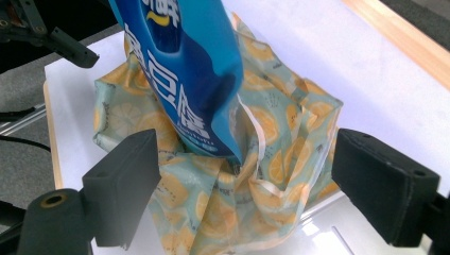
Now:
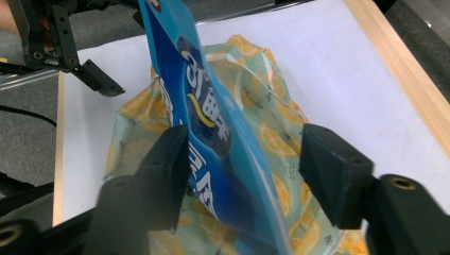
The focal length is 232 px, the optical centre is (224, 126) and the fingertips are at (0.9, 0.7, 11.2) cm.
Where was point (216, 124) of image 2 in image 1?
[170, 15]
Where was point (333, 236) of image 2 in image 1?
[324, 143]
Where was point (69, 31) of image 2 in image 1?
[32, 3]
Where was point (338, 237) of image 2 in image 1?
[327, 142]
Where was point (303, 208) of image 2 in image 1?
[292, 134]
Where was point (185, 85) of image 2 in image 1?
[142, 10]
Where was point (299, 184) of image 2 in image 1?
[283, 110]
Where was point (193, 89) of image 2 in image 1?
[149, 6]
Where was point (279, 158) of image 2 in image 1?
[258, 92]
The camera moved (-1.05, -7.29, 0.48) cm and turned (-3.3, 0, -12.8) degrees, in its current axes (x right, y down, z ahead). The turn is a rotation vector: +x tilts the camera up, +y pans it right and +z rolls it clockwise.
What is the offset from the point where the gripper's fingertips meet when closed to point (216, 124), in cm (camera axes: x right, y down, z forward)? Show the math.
Match in image 1: (170, 15)
Lens distortion: small
Corrected for the turn = (170, 15) rotated by (3.3, 0, 12.8) degrees = (197, -11)
Disparity in y = -11 - 124 = -135 px
Pixels from centre = -11 - 126 = -137 px
Depth = (focal length × move down - pixels from centre × move ahead) / disparity = (232 × (-7.29) - (-137) × 0.48) / (-135) = (-1691.28 - (-65.76)) / (-135) = -1625.52 / (-135) = 12.0 cm
Right of the camera = (x - centre x) × depth / focal length = (216 - 224) × 12.0 / 232 = -0.4 cm
Down from the camera = (y - centre y) × depth / focal length = (124 - 126) × 12.0 / 232 = -0.1 cm
From the fingertips = (right, down, depth) - fingertips = (-0.4, -0.1, 12.0) - (0.9, 0.7, 11.2) = (-1.3, -0.8, 0.8) cm
Would closing now pinch that exact spot? maybe
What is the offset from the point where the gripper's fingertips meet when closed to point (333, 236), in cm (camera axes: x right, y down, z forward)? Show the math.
Match in image 1: (324, 143)
Lens distortion: small
Corrected for the turn = (324, 143) rotated by (3.3, 0, 12.8) degrees = (319, 151)
Disparity in y = 151 - 236 = -85 px
Pixels from centre = 151 - 126 = 25 px
Depth = (focal length × move down - pixels from centre × move ahead) / disparity = (232 × (-7.29) - 25 × 0.48) / (-85) = (-1691.28 - 12) / (-85) = -1703.28 / (-85) = 20.0 cm
Right of the camera ≈ 9.5 cm
Down from the camera ≈ 9.6 cm
From the fingertips = (right, down, depth) - fingertips = (9.5, 9.6, 20.0) - (0.9, 0.7, 11.2) = (8.6, 8.9, 8.8) cm
Would closing now pinch that exact spot? no
